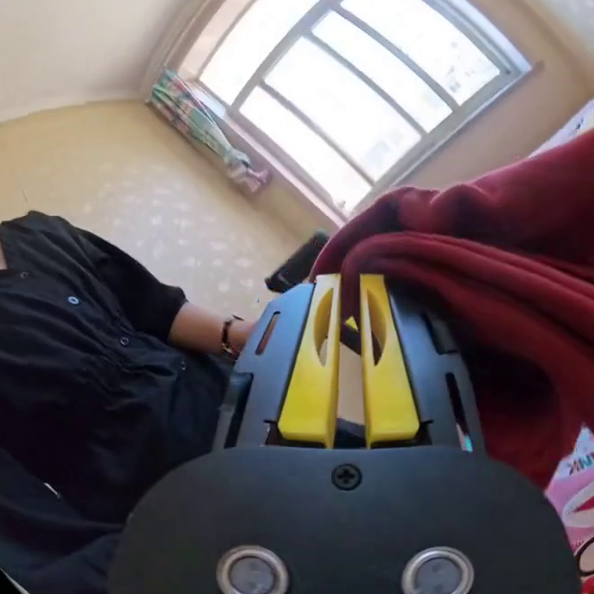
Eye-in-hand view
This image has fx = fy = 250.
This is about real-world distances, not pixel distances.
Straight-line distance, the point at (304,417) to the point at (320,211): 171.7 cm.
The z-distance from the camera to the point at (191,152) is 166.2 cm.
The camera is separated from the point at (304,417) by 6.4 cm.
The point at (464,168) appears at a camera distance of 109.9 cm.
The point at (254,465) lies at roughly 5.0 cm from the camera.
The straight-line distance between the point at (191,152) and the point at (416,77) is 166.1 cm.
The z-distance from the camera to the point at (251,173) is 161.3 cm.
